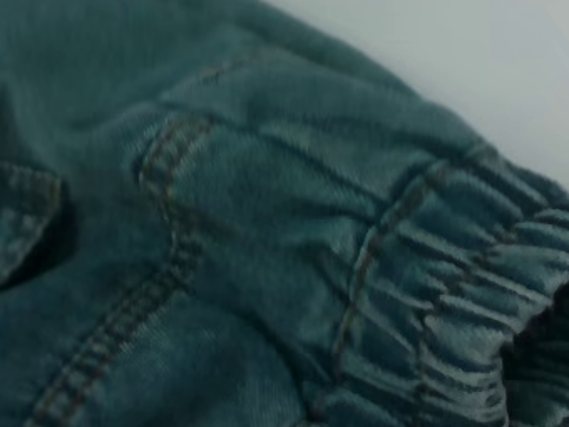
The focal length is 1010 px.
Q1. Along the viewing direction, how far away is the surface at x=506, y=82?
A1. about 0.311 m

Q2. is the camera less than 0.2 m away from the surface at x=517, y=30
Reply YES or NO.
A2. NO

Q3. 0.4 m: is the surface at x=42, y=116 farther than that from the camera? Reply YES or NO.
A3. NO

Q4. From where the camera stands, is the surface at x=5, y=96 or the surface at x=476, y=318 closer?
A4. the surface at x=476, y=318

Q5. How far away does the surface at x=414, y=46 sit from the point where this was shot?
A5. about 0.323 m

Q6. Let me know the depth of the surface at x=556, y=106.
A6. about 0.304 m

